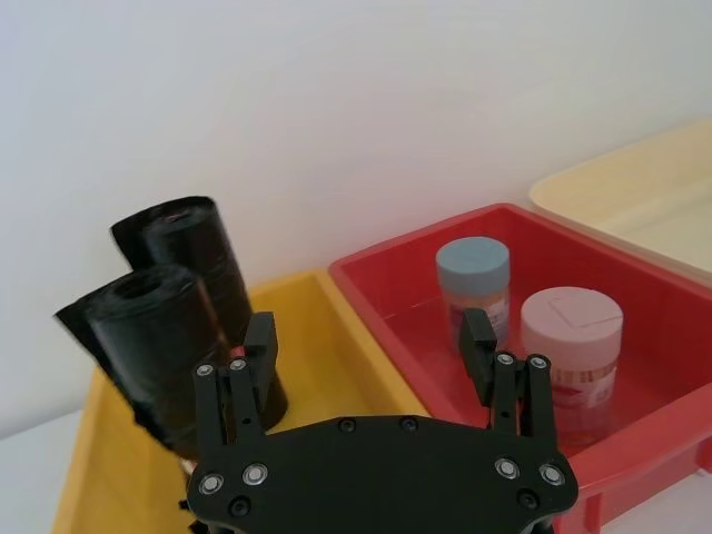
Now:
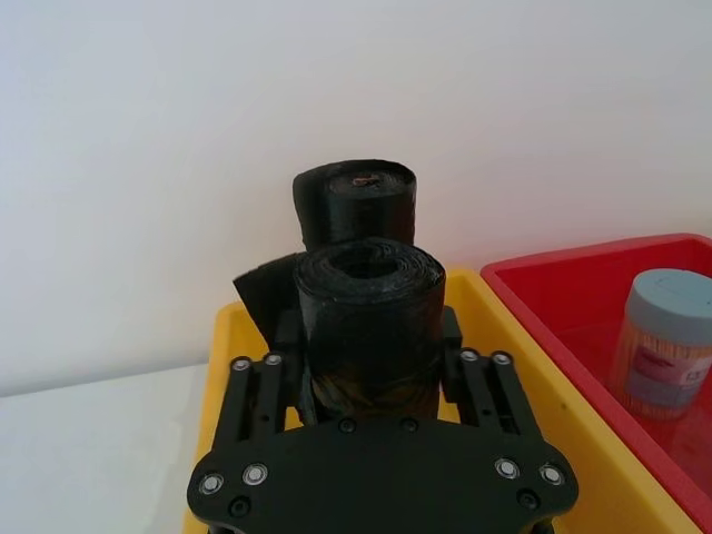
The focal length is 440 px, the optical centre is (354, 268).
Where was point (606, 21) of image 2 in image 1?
[388, 42]
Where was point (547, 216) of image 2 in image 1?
[388, 209]
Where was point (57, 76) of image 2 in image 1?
out of view
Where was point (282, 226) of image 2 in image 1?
hidden
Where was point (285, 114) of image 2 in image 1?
[118, 168]
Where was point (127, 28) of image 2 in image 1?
out of view
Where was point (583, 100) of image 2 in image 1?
[389, 108]
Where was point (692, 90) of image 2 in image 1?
[481, 84]
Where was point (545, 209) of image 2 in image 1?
[384, 204]
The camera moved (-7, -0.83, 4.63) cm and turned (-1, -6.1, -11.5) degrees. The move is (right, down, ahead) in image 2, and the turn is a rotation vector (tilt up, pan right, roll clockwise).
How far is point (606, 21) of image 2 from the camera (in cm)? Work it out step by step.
Same point in image 1: (388, 42)
Lens distortion: small
Without the rotation = (388, 42) rotated by (1, 6.1, 11.5) degrees = (483, 44)
Parallax in x = 483 - 606 = -123 px
Pixels from centre = 483 - 354 = 129 px
Depth = (focal length * move right - pixels from centre * move ahead) / parallax = (440 * (-7) - 129 * 4.63) / (-123) = (-3080 - 597.27) / (-123) = -3677.27 / (-123) = 29.9 cm
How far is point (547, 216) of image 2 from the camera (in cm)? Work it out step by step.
Same point in image 1: (388, 209)
Lens distortion: small
Without the rotation = (388, 209) rotated by (1, 6.1, 11.5) degrees = (448, 213)
Parallax in x = 448 - 547 = -99 px
Pixels from centre = 448 - 354 = 94 px
Depth = (focal length * move right - pixels from centre * move ahead) / parallax = (440 * (-7) - 94 * 4.63) / (-99) = (-3080 - 435.22) / (-99) = -3515.22 / (-99) = 35.5 cm
